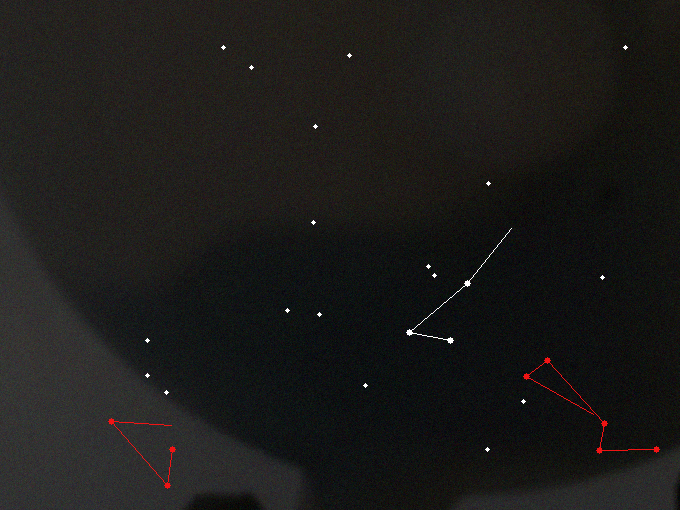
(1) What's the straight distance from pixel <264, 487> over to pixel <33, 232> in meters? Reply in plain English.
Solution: The direct distance between pixel <264, 487> and pixel <33, 232> works out to 0.046 metres.
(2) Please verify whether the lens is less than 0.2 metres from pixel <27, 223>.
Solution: Yes.
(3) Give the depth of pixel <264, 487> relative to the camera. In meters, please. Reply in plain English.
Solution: The distance between the lens and pixel <264, 487> is 0.181 metres.
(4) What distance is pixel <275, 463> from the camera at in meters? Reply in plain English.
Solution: The camera depth at pixel <275, 463> is 0.180 metres.
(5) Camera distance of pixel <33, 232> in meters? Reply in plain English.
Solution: Looking through the camera, pixel <33, 232> is about 0.170 metres away.
